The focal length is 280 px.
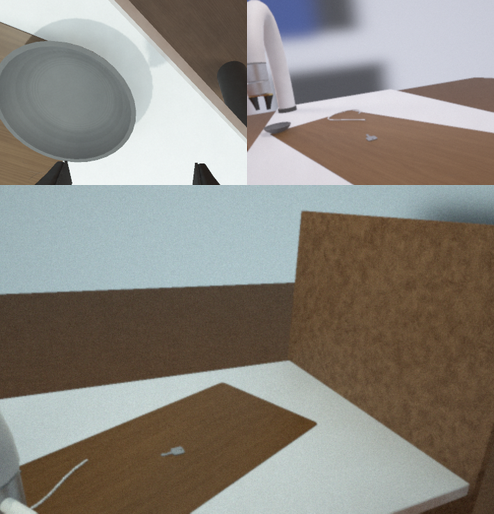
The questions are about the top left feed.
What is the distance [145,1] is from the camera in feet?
2.477

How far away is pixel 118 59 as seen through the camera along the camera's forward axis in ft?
0.593

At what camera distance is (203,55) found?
803mm

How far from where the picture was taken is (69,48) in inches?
6.19

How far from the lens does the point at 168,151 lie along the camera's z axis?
8.35 inches

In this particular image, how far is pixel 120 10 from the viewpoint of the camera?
0.545ft

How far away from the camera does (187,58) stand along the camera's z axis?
2.674ft

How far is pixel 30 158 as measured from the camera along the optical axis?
0.761 feet
